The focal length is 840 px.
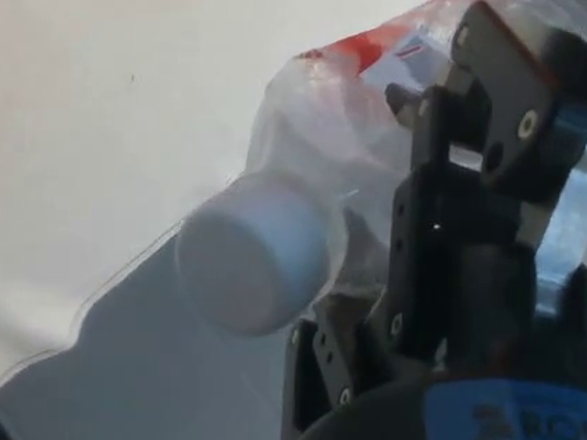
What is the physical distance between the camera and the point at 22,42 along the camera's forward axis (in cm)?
42.7

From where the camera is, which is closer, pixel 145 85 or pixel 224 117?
pixel 145 85

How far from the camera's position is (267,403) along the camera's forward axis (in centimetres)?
123.7

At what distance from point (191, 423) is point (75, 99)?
83.7cm

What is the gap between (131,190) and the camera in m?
0.650

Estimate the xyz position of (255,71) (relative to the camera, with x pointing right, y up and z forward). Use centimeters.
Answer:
(-2.8, 10.9, 63.1)

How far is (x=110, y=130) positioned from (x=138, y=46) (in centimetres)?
7.5

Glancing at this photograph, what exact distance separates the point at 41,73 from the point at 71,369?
0.917m

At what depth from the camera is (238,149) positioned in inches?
28.66

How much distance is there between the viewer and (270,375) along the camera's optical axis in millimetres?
1242

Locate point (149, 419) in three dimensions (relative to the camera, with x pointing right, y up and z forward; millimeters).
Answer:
(-216, -300, 1259)

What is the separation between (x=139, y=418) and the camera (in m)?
1.262

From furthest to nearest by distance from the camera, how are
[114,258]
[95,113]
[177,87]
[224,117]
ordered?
[114,258]
[224,117]
[177,87]
[95,113]

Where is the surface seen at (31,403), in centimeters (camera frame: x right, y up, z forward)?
(-40.4, -28.2, 130.0)

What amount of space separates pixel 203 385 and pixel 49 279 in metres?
0.609

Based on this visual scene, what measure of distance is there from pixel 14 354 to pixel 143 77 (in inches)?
13.92

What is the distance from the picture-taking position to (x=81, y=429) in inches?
50.24

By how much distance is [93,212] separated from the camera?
25.04 inches

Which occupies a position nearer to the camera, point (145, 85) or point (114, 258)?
point (145, 85)

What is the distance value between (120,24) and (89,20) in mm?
25

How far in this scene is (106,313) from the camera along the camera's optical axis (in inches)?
51.22

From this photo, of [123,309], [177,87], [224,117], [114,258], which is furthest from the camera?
[123,309]
